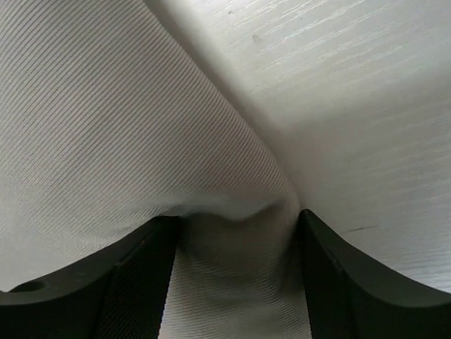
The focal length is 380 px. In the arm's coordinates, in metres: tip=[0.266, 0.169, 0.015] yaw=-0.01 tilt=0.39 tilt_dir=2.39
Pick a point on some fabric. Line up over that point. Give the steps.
Fabric: at (86, 129)
Spot straight below the gripper: (237, 216)
Error right in the image ≈ -0.045 m
Error up in the image ≈ 0.041 m
Image right, in the arm's axes = (cos(yaw), sin(yaw)) = (cos(-0.01), sin(-0.01)) = (1.000, -0.010)
Image up, in the arm's axes = (-sin(yaw), cos(yaw)) = (0.010, 1.000)
Move = error right · image right + error up · image up = -0.045 · (1.000, -0.010) + 0.041 · (0.010, 1.000) = (-0.045, 0.041) m
Target = tip + move = (0.266, 0.169) + (-0.045, 0.041) = (0.221, 0.210) m
Distance to move = √((-0.045)² + 0.041²) = 0.061 m
Lined up before moving (within 0.02 m)? 0.061 ≥ 0.02, so no
